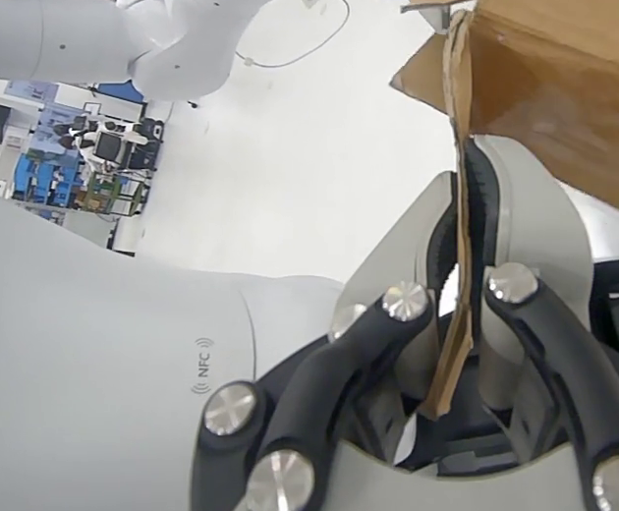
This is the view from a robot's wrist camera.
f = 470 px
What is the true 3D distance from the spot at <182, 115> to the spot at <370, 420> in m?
5.35
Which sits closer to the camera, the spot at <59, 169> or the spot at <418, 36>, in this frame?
spot at <418, 36>
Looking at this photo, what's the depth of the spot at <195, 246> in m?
3.88
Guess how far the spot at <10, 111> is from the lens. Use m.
4.96
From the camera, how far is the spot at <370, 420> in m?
0.08
